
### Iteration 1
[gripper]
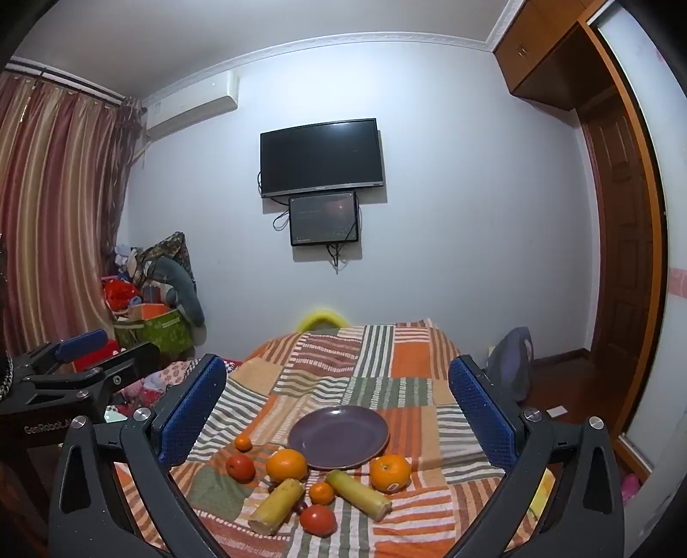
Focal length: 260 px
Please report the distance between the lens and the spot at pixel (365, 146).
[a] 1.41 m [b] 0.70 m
a
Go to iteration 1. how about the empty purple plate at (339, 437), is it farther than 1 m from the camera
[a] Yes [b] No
b

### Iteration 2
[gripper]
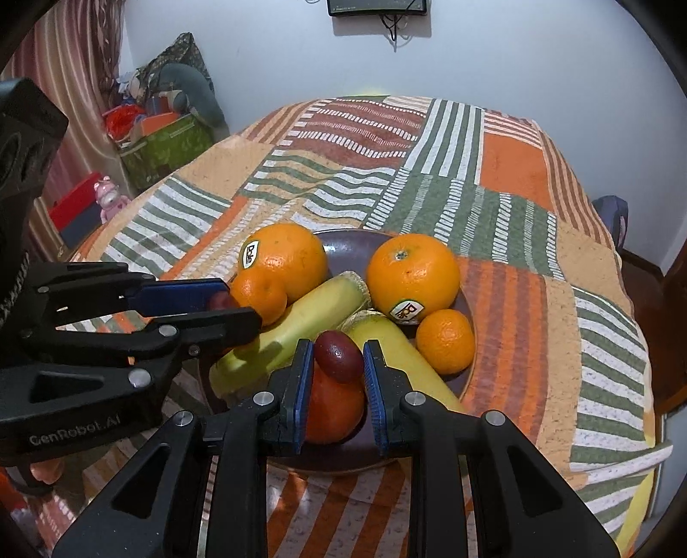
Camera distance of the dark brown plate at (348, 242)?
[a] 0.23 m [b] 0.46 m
a
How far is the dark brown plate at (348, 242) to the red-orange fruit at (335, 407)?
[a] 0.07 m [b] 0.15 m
b
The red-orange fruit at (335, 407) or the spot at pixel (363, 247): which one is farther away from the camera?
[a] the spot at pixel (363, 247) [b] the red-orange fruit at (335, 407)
a
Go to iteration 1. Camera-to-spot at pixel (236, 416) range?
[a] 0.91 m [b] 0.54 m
b
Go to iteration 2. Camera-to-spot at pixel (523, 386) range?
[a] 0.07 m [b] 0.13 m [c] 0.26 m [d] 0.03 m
b
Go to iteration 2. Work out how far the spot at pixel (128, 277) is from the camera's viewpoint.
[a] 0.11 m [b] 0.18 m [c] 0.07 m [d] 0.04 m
a
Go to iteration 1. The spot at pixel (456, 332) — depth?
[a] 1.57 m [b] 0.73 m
a
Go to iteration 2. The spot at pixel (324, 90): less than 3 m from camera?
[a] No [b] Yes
b
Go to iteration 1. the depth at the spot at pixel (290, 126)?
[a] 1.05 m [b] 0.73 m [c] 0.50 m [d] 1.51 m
d
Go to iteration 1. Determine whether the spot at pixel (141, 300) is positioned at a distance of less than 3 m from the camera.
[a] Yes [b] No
a
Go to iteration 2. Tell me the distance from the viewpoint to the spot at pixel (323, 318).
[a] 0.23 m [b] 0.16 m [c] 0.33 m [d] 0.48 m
b
